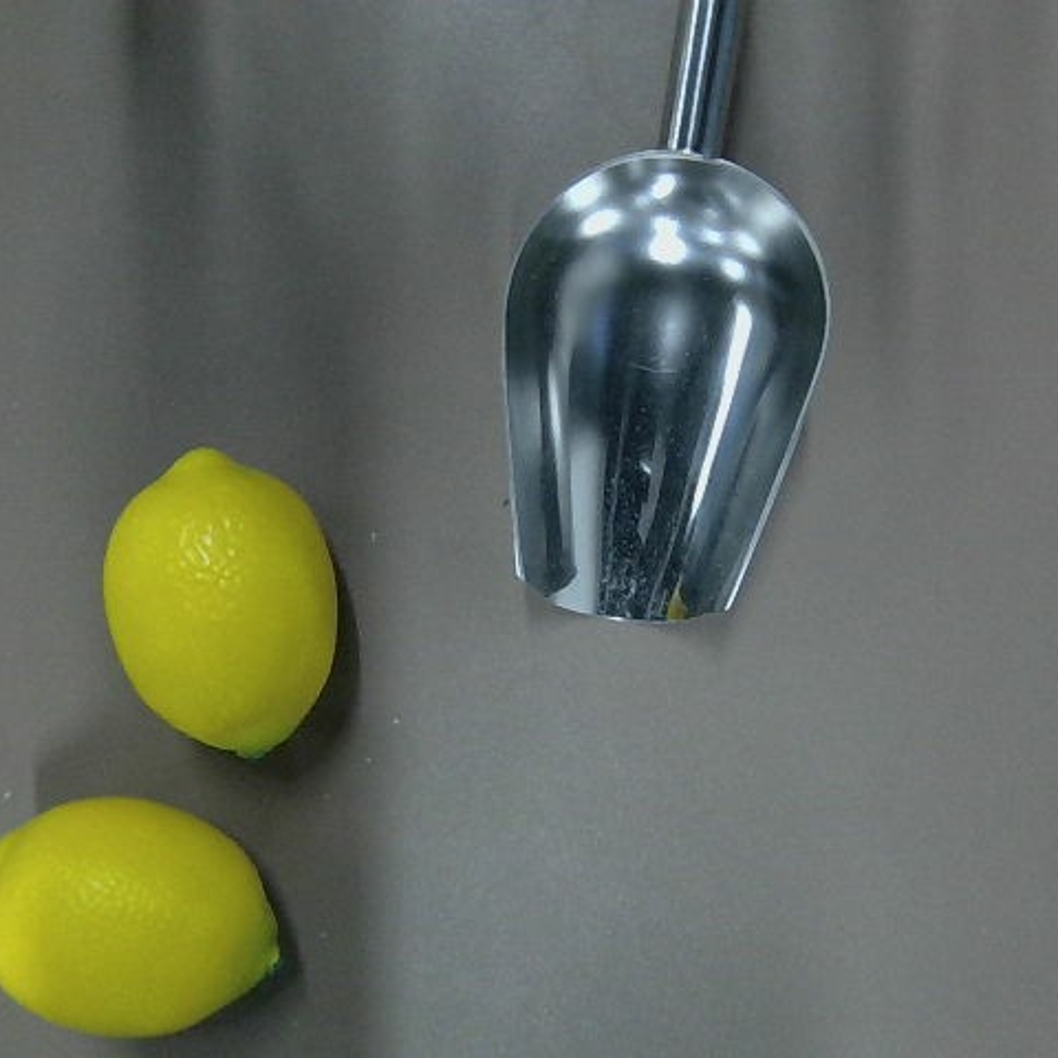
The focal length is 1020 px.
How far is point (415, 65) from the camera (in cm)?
33.4
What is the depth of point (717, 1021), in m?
0.358
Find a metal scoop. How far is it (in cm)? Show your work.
Position in the image: (664, 400)
Edges: (665, 115), (665, 620)
Apparent size = 620 - 115 = 505 px
Physical size ~ 15.6 cm
Depth = focal length * physical size / apparent size = 1020 * 15.6 / 505 = 31.5 cm
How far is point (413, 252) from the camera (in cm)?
33.8
